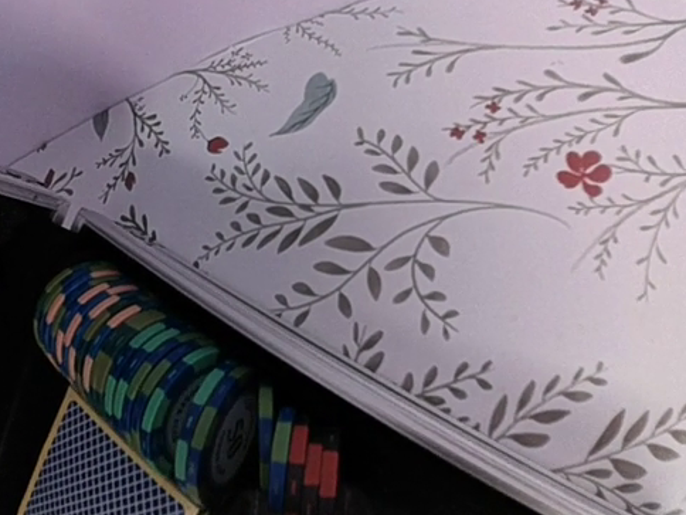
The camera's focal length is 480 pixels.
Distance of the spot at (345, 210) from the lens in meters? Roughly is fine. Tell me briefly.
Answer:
Close to 0.15m.
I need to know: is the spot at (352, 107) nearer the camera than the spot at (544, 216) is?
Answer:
No.
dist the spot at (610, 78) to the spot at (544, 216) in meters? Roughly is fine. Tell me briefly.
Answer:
About 0.05m apart.
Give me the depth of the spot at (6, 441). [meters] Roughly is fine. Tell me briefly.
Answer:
Roughly 0.13m from the viewpoint.
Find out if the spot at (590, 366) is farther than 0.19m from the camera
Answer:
No.
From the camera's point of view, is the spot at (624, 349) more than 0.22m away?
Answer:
No.
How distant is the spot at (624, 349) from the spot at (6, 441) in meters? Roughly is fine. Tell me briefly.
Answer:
roughly 0.20m
